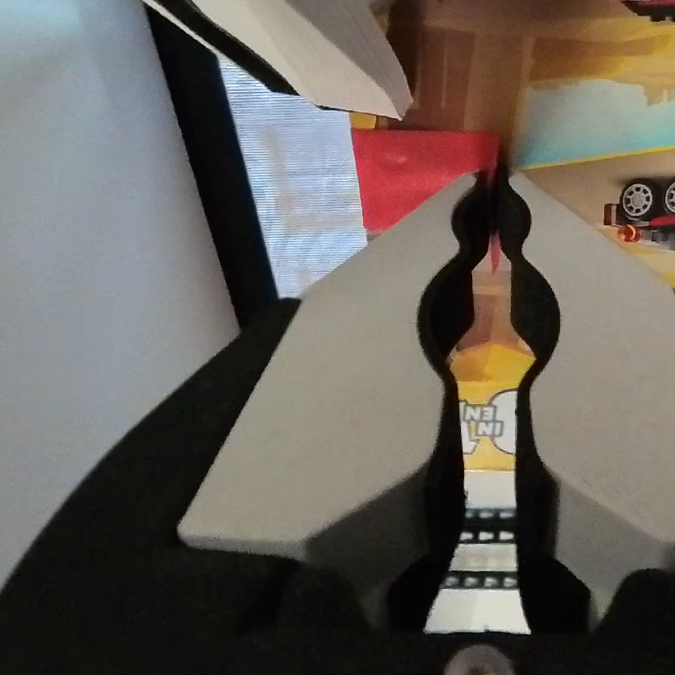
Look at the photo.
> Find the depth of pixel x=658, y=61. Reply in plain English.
The camera is separated from pixel x=658, y=61 by 0.119 m.
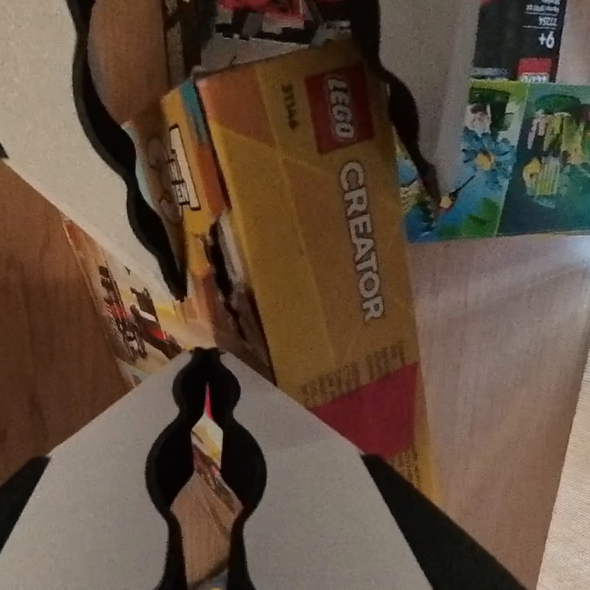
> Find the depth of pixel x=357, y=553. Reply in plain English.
The camera is separated from pixel x=357, y=553 by 0.073 m.
